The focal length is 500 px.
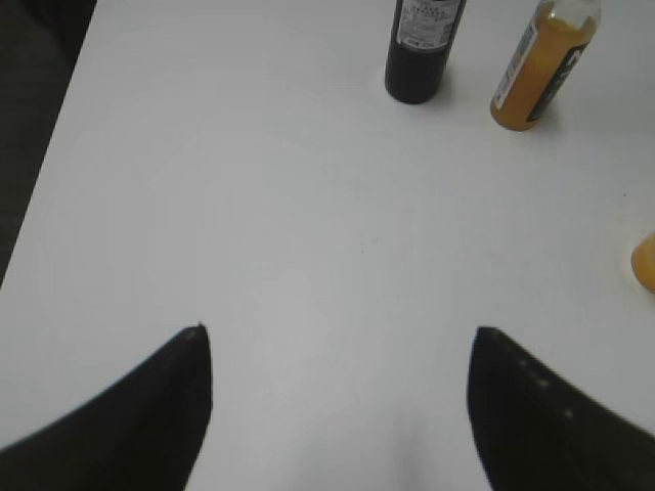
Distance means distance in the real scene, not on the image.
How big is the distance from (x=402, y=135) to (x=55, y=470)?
0.480 meters

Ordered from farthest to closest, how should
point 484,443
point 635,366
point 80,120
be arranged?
point 80,120, point 635,366, point 484,443

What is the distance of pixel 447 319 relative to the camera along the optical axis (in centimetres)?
43.0

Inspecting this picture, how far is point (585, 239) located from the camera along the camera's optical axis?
1.515 feet

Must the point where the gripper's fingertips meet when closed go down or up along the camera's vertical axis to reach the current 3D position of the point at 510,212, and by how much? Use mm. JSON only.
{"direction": "up", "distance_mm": 50}

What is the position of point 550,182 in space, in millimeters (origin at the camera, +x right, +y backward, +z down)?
(212, -488, -47)

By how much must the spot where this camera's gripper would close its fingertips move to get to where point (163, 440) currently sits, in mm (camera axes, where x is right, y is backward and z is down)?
(-32, 30, 5)

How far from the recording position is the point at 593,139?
0.509 meters

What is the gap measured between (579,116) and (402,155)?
0.624 feet

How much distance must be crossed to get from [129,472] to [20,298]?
43.7cm

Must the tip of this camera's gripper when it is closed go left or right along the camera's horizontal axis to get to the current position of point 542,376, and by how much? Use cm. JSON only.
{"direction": "right", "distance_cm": 3.7}

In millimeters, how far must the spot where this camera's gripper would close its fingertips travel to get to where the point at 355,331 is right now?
311

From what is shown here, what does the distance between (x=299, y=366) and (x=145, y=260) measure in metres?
0.170

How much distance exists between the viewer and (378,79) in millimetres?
543

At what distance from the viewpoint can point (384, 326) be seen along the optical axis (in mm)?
428

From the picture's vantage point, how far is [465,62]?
55.3 cm

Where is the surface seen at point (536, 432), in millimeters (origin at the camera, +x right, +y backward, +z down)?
(35, -86, 34)

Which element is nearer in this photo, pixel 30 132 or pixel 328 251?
pixel 328 251

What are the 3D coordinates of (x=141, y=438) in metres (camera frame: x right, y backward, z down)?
(-0.030, -0.081, 0.033)

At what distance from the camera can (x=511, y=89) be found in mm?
485

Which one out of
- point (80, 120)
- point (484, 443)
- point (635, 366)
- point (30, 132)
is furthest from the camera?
point (30, 132)

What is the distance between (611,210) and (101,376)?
0.474 m

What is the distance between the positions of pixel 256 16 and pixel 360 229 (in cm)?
29.3

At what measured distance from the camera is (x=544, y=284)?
1.455ft

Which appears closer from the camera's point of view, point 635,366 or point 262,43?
point 635,366

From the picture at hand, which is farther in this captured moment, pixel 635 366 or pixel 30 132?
pixel 30 132

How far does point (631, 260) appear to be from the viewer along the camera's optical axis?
450 millimetres
